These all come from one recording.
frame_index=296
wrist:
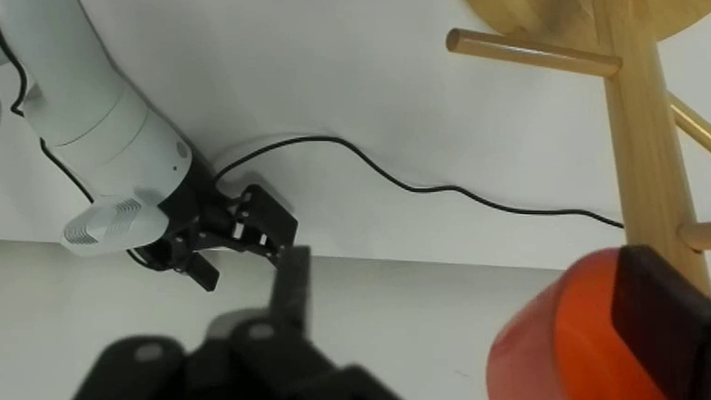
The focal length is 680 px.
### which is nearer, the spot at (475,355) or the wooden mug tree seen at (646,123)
The wooden mug tree seen at (646,123).

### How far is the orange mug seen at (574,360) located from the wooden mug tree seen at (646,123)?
5.0 in.

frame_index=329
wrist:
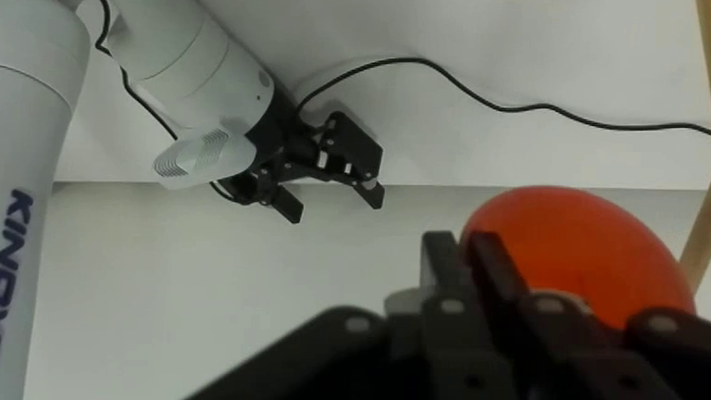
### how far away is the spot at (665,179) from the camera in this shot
23.3 in.

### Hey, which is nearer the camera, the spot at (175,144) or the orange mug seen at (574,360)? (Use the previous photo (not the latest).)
The orange mug seen at (574,360).

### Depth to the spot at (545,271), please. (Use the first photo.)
25.4 in.

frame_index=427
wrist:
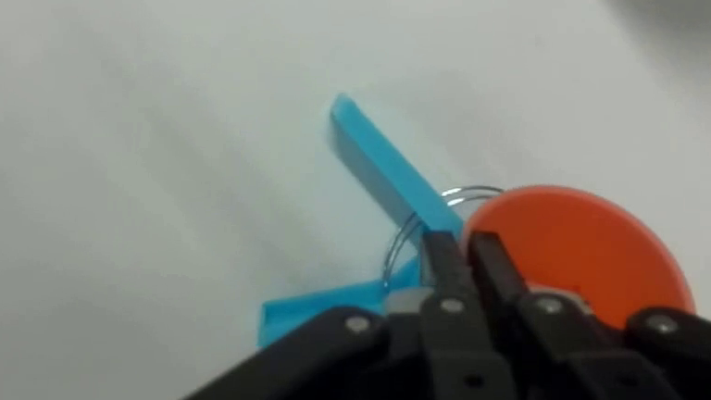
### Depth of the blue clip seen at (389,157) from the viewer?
8.5 in.

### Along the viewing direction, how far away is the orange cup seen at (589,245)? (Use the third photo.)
6.8 in.

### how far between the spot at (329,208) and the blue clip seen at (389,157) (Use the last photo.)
1.1 in.

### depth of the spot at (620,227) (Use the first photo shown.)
22.8 in.

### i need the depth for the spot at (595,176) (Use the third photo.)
9.3 in.

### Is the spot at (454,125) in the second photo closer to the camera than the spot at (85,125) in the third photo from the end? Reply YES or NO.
NO.

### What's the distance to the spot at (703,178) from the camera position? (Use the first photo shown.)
20.5 in.

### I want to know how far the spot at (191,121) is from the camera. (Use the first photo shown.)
21.3 in.

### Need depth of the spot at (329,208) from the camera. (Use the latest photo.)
9.0 in.

